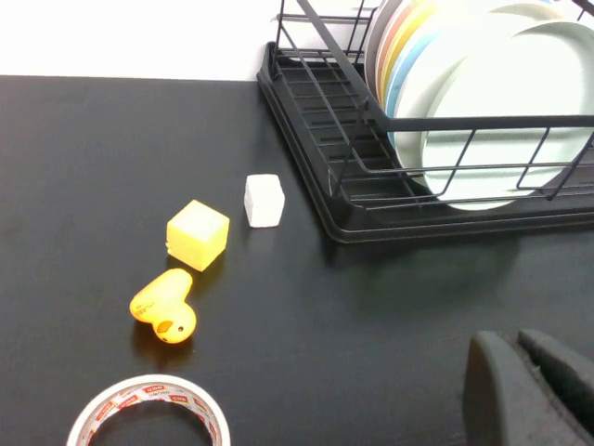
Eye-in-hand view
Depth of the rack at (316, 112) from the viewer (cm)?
66.9cm

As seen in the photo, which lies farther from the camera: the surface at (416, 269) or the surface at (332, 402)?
the surface at (416, 269)

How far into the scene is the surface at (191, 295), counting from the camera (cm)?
45.0cm

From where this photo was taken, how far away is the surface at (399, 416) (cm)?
40.0cm

